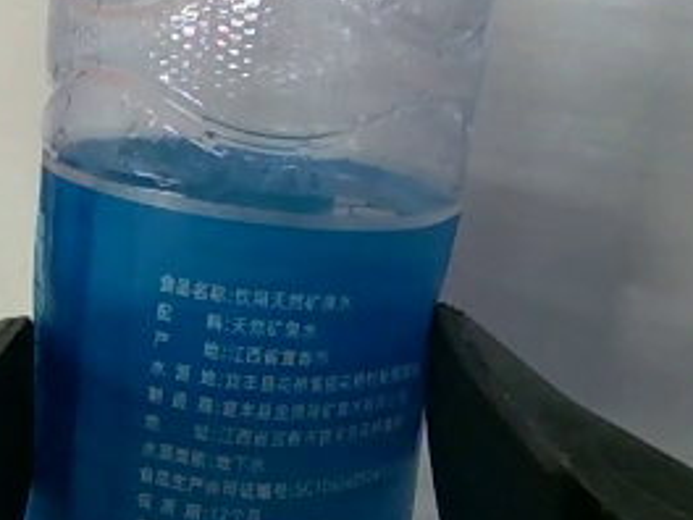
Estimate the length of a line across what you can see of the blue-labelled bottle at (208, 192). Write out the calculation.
Physical span ≈ 5.5 cm
Edge pixels: (46, 181), (454, 209)
Apparent span = √((454 − 46)² + (209 − 181)²) = 409 px
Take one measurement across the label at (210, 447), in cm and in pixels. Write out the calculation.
Physical span ≈ 5.0 cm
Edge pixels: (39, 428), (412, 471)
Apparent span = √((412 − 39)² + (471 − 428)²) = 375 px
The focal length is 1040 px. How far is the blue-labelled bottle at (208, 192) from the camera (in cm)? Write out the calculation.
Depth = focal length × physical span ÷ apparent span = 1040 × 5.5 ÷ 409 = 14.0 cm
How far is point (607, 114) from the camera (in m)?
0.185
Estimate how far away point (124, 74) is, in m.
0.134
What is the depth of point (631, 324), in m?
0.187
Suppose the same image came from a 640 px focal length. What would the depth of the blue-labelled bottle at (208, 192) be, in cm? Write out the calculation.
Depth = focal length × physical span ÷ apparent span = 640 × 5.5 ÷ 409 = 8.6 cm
